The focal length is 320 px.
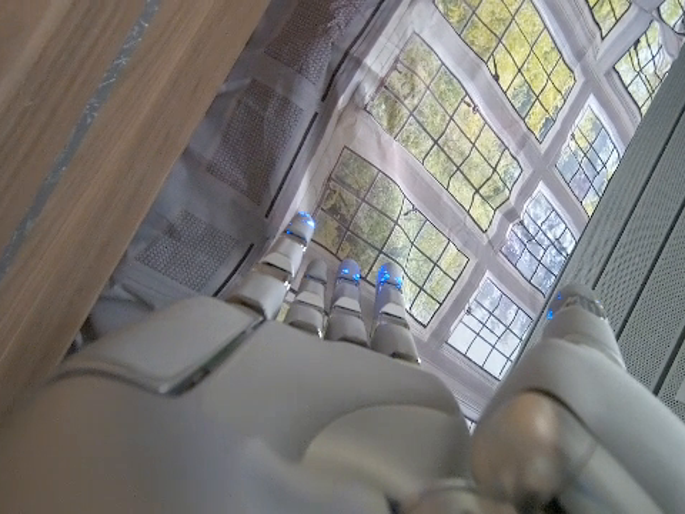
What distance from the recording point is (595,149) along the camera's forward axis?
70.1 cm

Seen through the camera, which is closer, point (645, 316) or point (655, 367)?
point (655, 367)

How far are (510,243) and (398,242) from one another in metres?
0.307

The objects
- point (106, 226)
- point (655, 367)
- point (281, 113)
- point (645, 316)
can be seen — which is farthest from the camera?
point (645, 316)

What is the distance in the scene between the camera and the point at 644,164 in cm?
139.7

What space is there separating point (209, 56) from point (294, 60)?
0.443 ft

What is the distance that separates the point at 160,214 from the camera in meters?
0.570

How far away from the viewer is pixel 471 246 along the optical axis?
0.644 m

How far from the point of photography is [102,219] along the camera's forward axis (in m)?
0.430

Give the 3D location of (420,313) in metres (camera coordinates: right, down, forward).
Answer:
(0.163, 0.108, 0.635)

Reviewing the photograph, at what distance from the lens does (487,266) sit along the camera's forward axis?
66.4cm

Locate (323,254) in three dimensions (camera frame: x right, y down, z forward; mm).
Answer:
(-31, -3, 595)

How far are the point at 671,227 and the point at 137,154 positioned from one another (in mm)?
1791

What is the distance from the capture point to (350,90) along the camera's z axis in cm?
53.9

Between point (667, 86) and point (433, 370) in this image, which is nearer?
point (433, 370)

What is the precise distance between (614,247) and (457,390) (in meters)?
1.252

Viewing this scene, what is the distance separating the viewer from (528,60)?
2.006 feet

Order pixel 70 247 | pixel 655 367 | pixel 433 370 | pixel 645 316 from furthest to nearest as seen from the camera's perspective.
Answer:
pixel 645 316 → pixel 655 367 → pixel 433 370 → pixel 70 247

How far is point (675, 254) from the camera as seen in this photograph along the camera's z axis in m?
1.107

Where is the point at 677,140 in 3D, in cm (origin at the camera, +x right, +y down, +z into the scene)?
(157.7, -50.9, 131.2)

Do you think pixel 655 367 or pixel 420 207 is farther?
pixel 655 367

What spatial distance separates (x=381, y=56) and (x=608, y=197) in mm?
1628

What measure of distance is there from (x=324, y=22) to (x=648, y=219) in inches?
62.99
